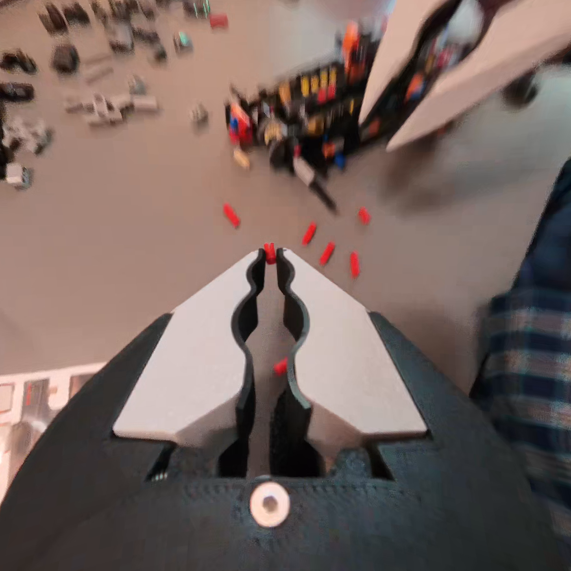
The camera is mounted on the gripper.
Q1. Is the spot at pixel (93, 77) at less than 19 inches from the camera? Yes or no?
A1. Yes

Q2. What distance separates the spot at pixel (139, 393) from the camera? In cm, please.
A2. 7.0 centimetres

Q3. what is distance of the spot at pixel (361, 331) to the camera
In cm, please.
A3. 8.9 centimetres

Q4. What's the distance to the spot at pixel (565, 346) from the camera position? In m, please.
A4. 0.165 metres

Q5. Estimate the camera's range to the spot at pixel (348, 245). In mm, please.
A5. 214 millimetres

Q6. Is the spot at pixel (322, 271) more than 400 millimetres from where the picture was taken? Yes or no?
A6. No

